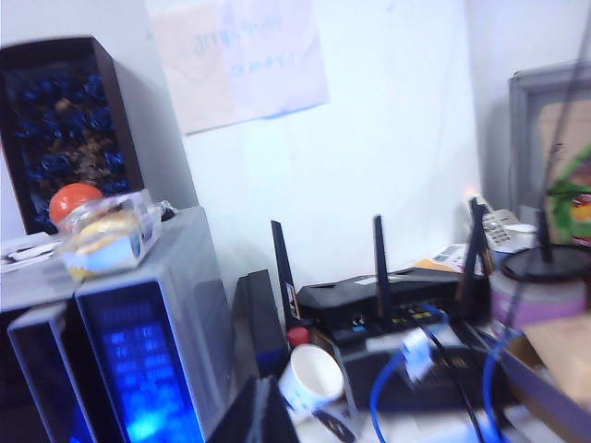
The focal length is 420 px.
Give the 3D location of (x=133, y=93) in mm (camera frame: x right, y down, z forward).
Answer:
(-368, -278, 929)

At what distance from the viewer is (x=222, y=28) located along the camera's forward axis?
76.4 centimetres

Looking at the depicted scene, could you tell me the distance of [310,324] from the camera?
65.2 cm

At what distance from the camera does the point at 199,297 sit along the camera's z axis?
20.47 inches

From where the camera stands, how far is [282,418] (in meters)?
0.08

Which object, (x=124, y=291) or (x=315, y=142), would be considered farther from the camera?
(x=315, y=142)

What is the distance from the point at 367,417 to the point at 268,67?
2.009 ft

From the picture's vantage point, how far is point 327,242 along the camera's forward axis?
894 mm

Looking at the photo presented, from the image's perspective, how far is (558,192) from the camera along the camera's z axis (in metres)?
0.70

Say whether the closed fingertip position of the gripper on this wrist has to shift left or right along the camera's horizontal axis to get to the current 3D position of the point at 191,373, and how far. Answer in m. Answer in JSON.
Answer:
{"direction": "left", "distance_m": 0.102}

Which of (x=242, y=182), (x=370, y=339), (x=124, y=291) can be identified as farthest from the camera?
(x=242, y=182)

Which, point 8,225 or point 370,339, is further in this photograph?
point 8,225

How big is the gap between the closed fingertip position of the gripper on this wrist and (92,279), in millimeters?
365

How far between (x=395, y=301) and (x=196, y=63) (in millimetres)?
545

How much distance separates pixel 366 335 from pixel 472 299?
175 millimetres

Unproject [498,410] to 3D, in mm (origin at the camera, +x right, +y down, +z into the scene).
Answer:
(234, 225, 500)

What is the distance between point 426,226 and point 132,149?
0.66 meters

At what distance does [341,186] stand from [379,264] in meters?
0.31

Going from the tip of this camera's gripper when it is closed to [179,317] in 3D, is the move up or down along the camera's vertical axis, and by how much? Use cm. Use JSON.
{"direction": "down", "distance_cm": 5.9}

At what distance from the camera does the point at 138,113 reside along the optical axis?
939mm

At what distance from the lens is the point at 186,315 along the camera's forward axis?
0.44 meters

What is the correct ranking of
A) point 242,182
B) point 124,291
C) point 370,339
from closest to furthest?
point 124,291
point 370,339
point 242,182

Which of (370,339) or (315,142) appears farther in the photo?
(315,142)

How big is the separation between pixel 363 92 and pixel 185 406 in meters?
0.65

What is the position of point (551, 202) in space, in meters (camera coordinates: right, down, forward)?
(0.420, -0.029, 0.706)

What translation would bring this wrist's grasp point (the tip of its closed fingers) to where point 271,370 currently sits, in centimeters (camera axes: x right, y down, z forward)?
(-3.0, 16.6, 47.2)

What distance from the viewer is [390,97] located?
0.85 m
